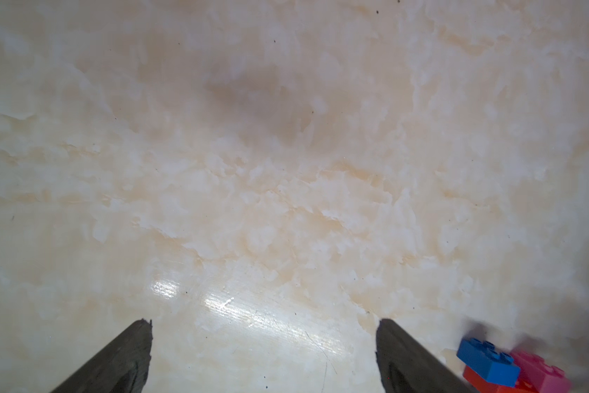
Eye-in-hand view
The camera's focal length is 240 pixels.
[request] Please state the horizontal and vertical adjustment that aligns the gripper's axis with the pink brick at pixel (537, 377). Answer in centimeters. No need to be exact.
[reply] Aligning the claw with the pink brick at pixel (537, 377) in the end effector's frame takes 27 cm to the right and 16 cm down.
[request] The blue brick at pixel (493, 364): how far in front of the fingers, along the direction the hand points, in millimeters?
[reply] Roughly 70 mm.
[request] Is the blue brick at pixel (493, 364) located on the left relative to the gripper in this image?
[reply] No
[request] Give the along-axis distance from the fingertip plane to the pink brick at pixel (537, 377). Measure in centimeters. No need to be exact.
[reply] About 7 cm along the axis.
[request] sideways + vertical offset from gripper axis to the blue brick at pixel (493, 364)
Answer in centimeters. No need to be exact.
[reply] The gripper should go 22 cm to the right and 14 cm down.
